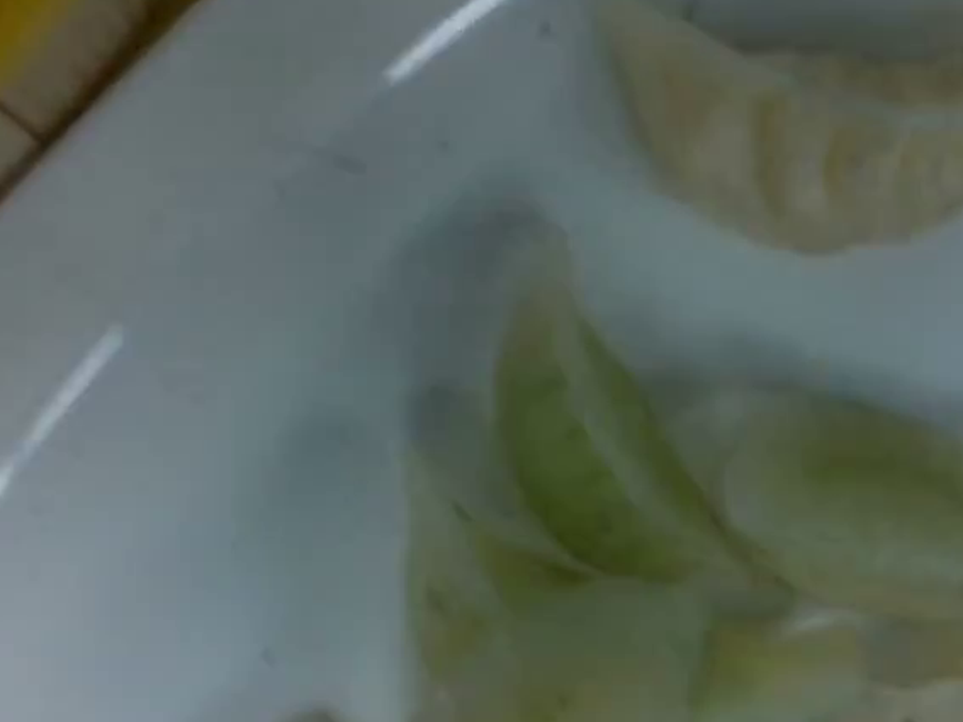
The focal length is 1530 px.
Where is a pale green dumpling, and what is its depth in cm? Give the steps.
Pixel: (904, 527)
Endpoints: (893, 616), (931, 426)
Apparent span = sqrt((931 - 893)^2 + (616 - 426)^2) = 194 px
Actual span ≈ 2.3 cm
Depth = focal length * actual span / apparent span = 1530 * 2.3 / 194 = 18.1 cm
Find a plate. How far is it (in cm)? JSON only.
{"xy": [50, 566], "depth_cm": 17.0}
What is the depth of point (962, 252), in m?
0.183
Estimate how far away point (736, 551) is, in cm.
17.3
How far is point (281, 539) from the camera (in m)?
0.176
